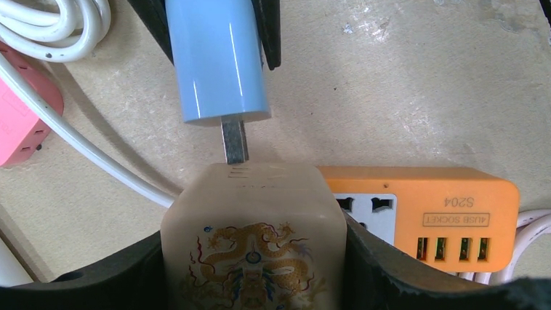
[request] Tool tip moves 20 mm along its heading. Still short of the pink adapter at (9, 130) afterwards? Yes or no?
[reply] Yes.
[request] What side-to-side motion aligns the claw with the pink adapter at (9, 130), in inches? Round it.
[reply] 5 to the left
